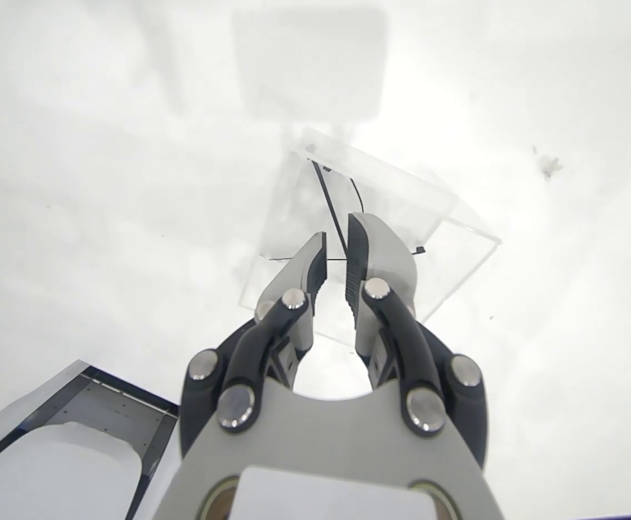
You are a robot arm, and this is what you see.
What distance is the worktop at [94, 122] from the camera at (cm)? Format: JSON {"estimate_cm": 13.7}
Along the viewing direction, how far away is the spot at pixel [75, 252] (cm)? Format: JSON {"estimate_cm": 19.9}
So how far away from us is the spot at pixel [251, 380] in this picture (cm)? Format: JSON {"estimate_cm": 6.9}
Less than 20 centimeters from the camera: is that where the spot at pixel [449, 213] is? Format: JSON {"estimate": true}
